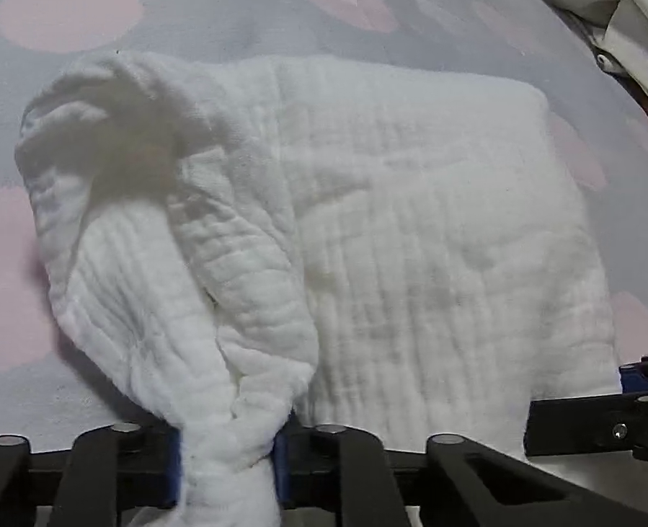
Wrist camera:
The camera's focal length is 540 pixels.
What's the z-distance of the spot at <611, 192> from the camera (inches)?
I'd say 13.9 in.

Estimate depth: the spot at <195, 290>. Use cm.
Estimated at 13.0 cm.

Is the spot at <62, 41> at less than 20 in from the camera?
yes

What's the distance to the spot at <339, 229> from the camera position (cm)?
Close to 14.4 cm.

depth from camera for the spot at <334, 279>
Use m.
0.143 m or so.

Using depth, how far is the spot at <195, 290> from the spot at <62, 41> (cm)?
Approximately 16.5 cm.

